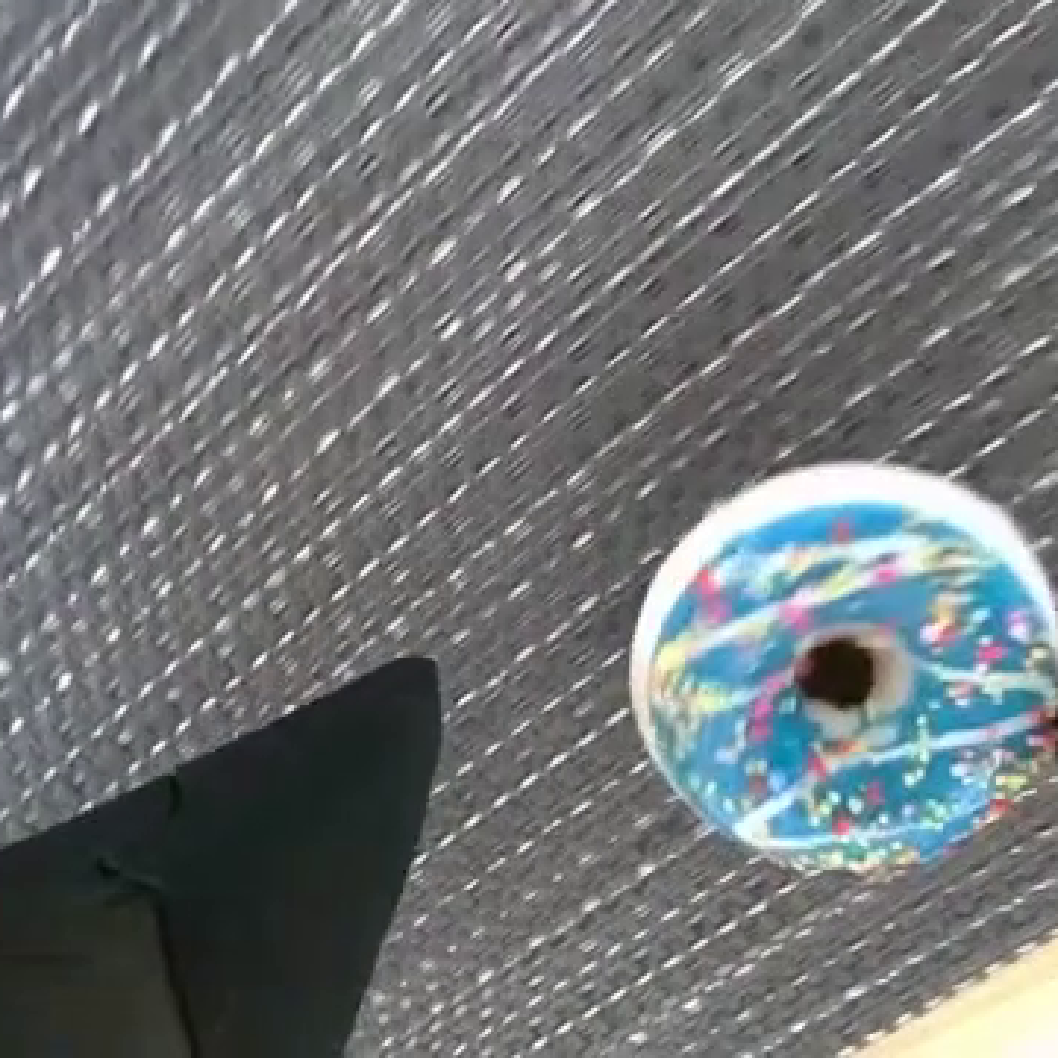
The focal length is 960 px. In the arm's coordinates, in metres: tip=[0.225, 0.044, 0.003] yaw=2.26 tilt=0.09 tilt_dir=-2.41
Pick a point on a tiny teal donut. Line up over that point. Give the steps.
Tiny teal donut: at (847, 627)
Spot straight below the gripper: (756, 705)
Offset right in the image ≈ 0.009 m
Offset up in the image ≈ 0.012 m
Image right, in the arm's axes = (cos(yaw), sin(yaw)) = (cos(2.26), sin(2.26)) = (-0.636, 0.772)
Image up, in the arm's axes = (-sin(yaw), cos(yaw)) = (-0.772, -0.636)
Move = offset right × image right + offset up × image up = 0.009 × (-0.636, 0.772) + 0.012 × (-0.772, -0.636) = (-0.015, -0.001) m
Target = tip + move = (0.225, 0.044) + (-0.015, -0.001) = (0.210, 0.043) m
Distance to move = √((-0.015)² + (-0.001)²) = 0.015 m
Lined up already (within 0.02 m)? 0.015 < 0.02, so yes
